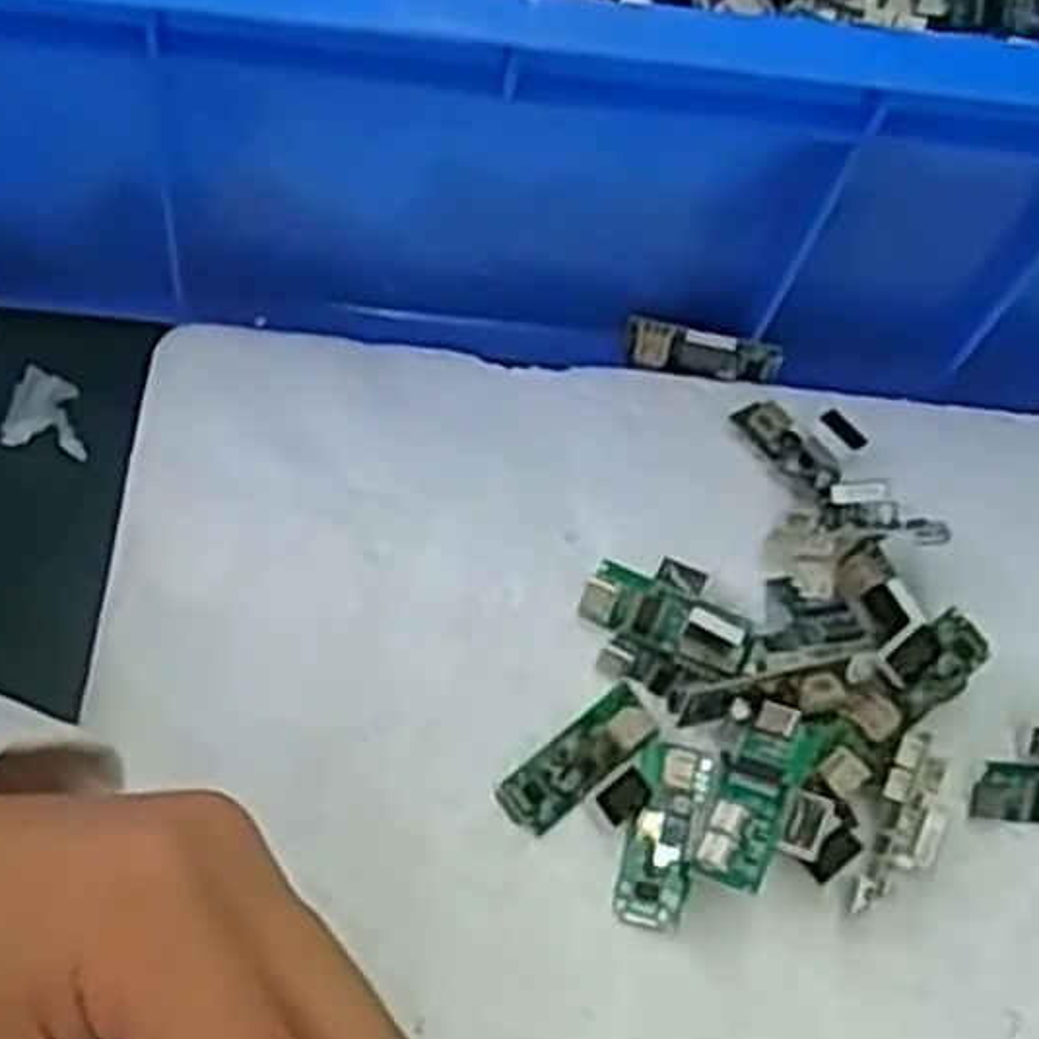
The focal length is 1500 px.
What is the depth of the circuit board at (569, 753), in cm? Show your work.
Opposite edges: (510, 822), (646, 706)
Physical span: about 3.9 cm
Apparent span = sqrt((646 - 510)^2 + (822 - 706)^2) = 179 px
Distance = focal length * physical span / apparent span = 1500 * 3.9 / 179 = 32.7 cm
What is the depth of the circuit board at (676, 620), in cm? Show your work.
Opposite edges: (579, 610), (752, 628)
Physical span: about 4.0 cm
Apparent span = sqrt((752 - 579)^2 + (628 - 610)^2) = 174 px
Distance = focal length * physical span / apparent span = 1500 * 4.0 / 174 = 34.5 cm
